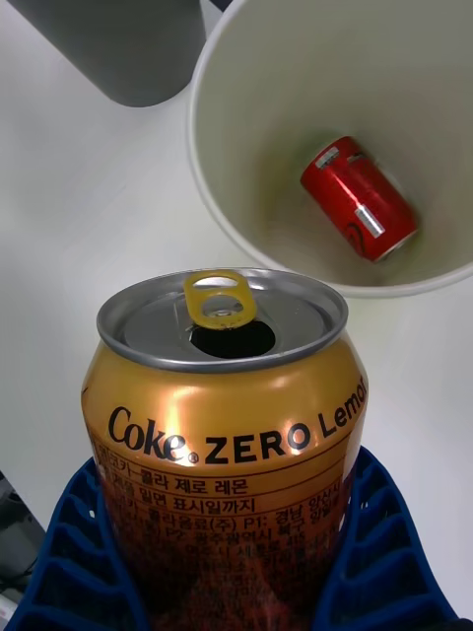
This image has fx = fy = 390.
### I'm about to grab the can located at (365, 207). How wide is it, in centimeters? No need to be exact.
Around 6 cm across.

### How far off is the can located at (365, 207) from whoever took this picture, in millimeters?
I'd say 356 mm.

